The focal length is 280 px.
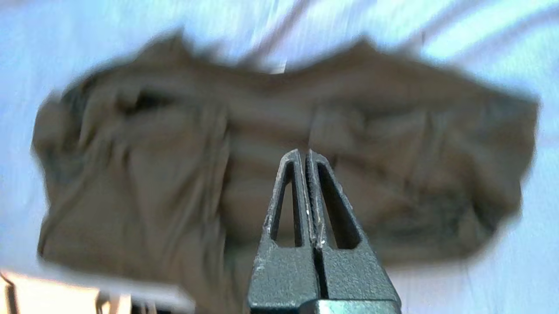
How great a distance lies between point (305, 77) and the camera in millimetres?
275

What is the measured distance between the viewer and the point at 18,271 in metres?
0.351

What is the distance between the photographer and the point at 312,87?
0.900 feet

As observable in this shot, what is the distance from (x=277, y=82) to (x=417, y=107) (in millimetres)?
135

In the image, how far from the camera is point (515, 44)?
9.22 inches

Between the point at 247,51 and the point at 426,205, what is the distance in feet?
0.733

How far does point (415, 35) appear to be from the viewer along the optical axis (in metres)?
0.258

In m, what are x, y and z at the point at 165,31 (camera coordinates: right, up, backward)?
(-0.123, 0.135, -0.298)

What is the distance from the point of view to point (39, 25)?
1.049 ft

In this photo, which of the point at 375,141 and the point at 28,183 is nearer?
the point at 375,141

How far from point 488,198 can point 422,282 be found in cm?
10.3

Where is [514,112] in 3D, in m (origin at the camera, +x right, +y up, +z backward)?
(0.200, 0.039, -0.238)

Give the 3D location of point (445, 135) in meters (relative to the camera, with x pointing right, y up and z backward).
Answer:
(0.146, 0.020, -0.249)

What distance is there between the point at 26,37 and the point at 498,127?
0.503m

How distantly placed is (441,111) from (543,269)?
6.69 inches

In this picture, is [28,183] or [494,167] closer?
[494,167]

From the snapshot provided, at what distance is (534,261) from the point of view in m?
0.252

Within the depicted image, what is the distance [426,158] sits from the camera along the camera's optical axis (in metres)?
0.250

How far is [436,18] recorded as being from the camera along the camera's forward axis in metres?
0.251

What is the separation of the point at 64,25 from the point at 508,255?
0.519 metres
